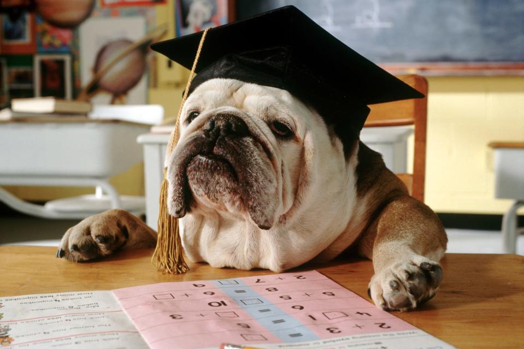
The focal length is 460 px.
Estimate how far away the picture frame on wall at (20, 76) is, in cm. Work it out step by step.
Edge pixels: (7, 78), (33, 78)
Real size ≈ 23.5 cm
Size in pixels = 33 - 7 = 26 px
Distance = focal length · real size / size in pixels = 460 · 23.5 / 26 = 415.8 cm
